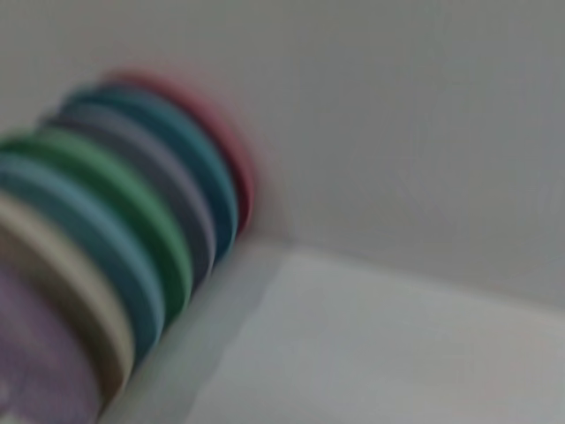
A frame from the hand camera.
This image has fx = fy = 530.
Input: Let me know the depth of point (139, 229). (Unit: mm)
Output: 341 millimetres
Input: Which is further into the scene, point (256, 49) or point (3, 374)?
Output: point (256, 49)
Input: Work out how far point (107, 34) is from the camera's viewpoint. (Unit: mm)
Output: 417 millimetres
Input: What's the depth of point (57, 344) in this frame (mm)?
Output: 306 millimetres
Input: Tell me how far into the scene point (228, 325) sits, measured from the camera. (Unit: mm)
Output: 436 millimetres
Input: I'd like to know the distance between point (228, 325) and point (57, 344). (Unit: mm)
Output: 154 millimetres
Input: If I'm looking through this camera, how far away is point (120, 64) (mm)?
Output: 430 millimetres
